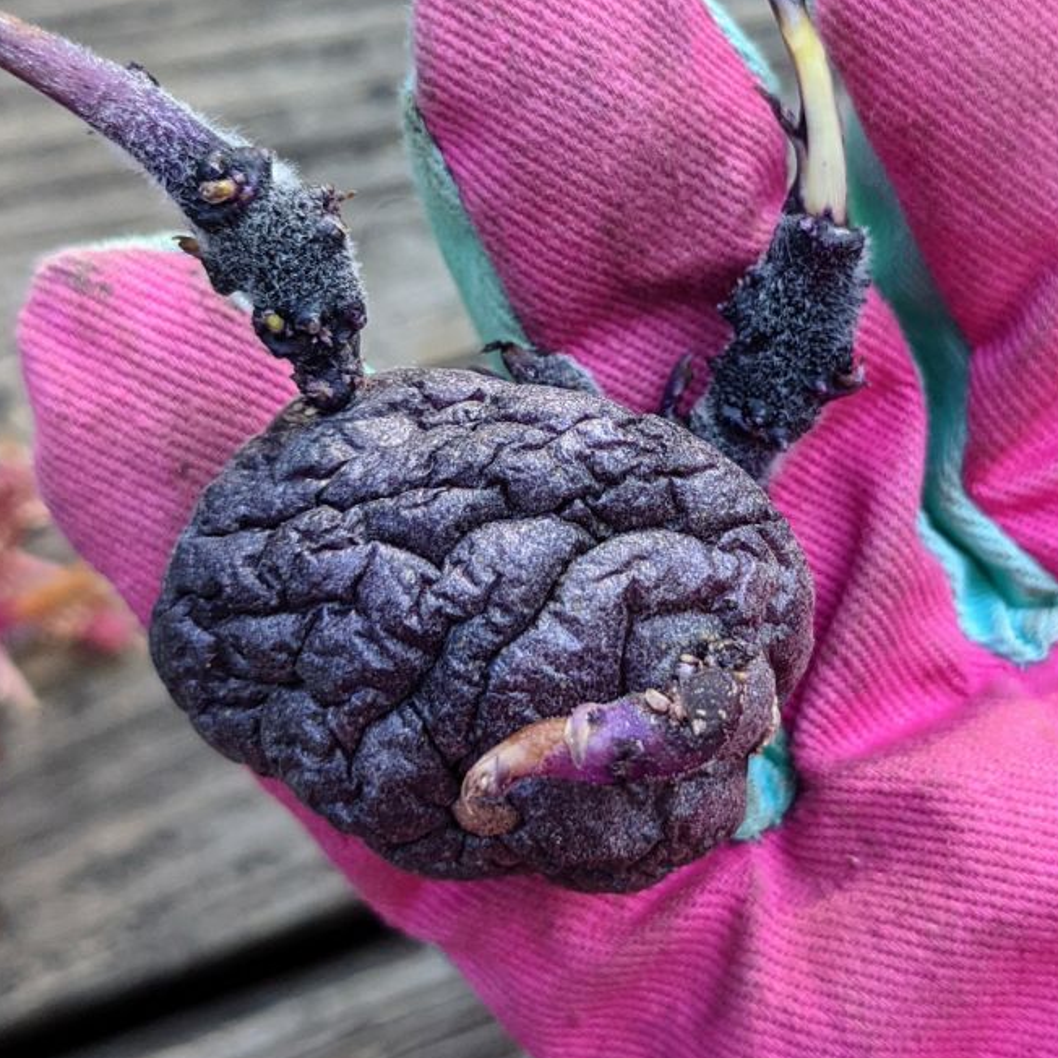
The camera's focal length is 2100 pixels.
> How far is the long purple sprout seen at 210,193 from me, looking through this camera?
14.5cm
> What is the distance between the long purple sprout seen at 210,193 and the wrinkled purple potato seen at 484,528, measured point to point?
3.1cm
